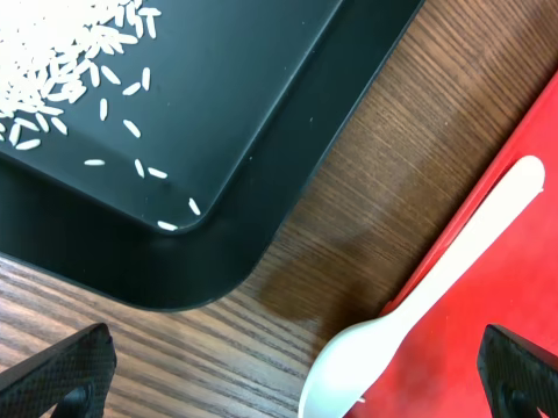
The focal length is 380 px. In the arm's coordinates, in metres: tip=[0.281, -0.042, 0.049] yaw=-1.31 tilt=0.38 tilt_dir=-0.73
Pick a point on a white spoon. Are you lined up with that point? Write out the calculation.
White spoon: pixel (357, 354)
Where the gripper would land: (248, 256)
Gap right in the picture: about 0.037 m
Gap up in the picture: about -0.035 m
Picture right, in the arm's axes = (cos(yaw), sin(yaw)) = (cos(-1.31), sin(-1.31)) = (0.258, -0.966)
Picture up, in the arm's axes = (-sin(yaw), cos(yaw)) = (0.966, 0.258)
Move = gap right * picture right + gap up * picture up = 0.037 * (0.258, -0.966) + (-0.035) * (0.966, 0.258) = (-0.024, -0.045) m
New position = tip + move = (0.281, -0.042) + (-0.024, -0.045) = (0.257, -0.087) m
Distance to move = sqrt((-0.024)^2 + (-0.045)^2) = 0.051 m
Lined up (within 0.02 m)? 0.051 >= 0.02, so no
